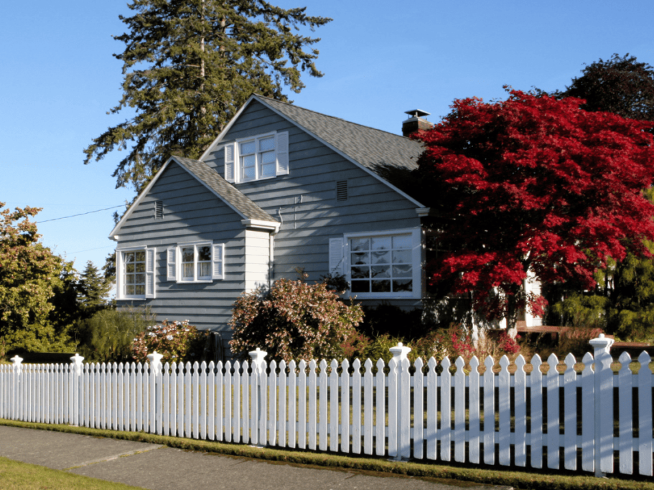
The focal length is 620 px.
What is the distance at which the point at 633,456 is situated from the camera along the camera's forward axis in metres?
6.28

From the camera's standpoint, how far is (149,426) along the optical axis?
8817 mm

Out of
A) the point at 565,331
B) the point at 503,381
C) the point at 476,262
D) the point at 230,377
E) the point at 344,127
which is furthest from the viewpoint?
the point at 344,127

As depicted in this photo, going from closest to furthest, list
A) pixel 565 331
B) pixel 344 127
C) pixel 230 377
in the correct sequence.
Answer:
pixel 230 377
pixel 565 331
pixel 344 127

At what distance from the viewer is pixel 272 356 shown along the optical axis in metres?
12.3

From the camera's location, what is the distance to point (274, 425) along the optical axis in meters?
7.48

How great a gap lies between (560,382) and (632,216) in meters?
7.07

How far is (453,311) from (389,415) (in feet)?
27.4

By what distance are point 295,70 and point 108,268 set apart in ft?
48.9

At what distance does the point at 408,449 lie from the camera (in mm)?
6616

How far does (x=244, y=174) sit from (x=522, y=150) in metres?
8.86

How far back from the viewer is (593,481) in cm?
556

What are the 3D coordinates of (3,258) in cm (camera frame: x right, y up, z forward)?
(-923, -39, 1768)

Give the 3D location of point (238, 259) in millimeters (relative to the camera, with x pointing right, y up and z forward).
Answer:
(-2256, -366, 15882)

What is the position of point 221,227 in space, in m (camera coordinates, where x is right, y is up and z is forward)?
(-2.77, 0.47, 16.31)

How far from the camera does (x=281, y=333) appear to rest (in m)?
12.2

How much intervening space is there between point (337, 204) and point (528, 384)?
9772 mm

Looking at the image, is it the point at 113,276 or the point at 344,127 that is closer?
the point at 344,127

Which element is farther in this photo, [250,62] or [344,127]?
[250,62]

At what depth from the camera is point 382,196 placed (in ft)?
47.7

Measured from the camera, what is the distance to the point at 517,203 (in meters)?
11.3

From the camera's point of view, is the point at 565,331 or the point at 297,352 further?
the point at 565,331

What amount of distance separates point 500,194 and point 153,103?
78.2ft
